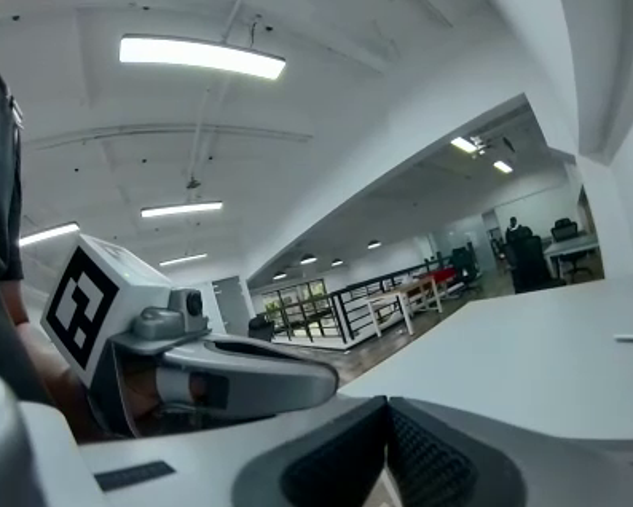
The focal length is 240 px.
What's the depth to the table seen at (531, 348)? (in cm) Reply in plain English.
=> The range from the camera to the table seen at (531, 348) is 43 centimetres.
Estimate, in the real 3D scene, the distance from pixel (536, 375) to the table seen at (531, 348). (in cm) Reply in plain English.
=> In the real scene, pixel (536, 375) and the table seen at (531, 348) are separated by 15 centimetres, point to point.
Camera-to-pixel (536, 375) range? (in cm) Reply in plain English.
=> Looking through the camera, pixel (536, 375) is about 33 centimetres away.
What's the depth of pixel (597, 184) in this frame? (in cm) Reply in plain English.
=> The distance from the camera to pixel (597, 184) is 87 centimetres.
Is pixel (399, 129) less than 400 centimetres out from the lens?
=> Yes
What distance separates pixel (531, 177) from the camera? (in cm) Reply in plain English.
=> The distance from the camera to pixel (531, 177) is 379 centimetres.
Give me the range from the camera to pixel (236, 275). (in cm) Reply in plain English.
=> From the lens, pixel (236, 275) is about 575 centimetres away.
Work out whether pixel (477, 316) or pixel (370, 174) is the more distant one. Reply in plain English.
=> Of pixel (477, 316) and pixel (370, 174), the one farther from the camera is pixel (370, 174).
